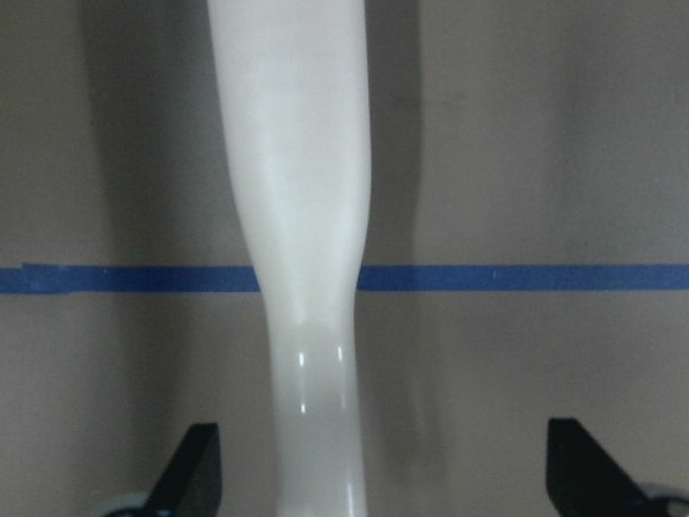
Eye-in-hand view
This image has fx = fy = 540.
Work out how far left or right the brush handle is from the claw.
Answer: left 1.0 inches
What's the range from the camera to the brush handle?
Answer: roughly 5.0 inches
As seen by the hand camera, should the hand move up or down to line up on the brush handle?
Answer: up
